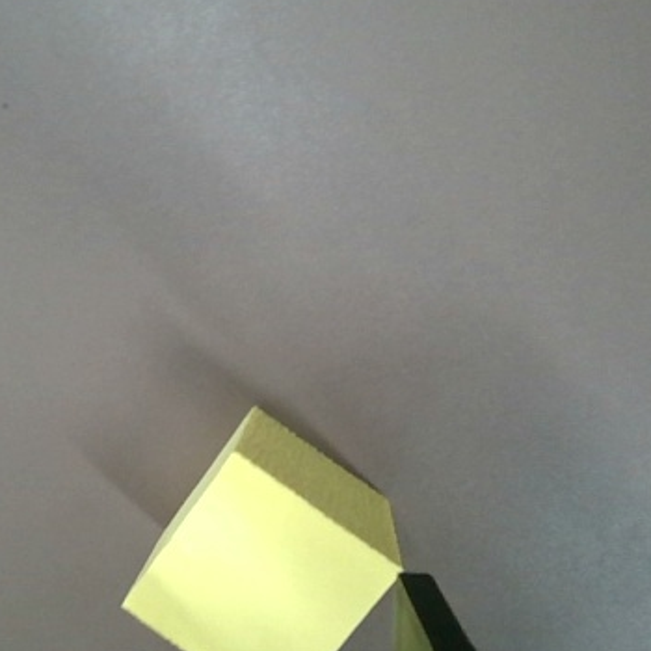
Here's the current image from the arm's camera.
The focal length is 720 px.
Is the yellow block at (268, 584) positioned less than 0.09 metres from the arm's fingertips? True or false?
true
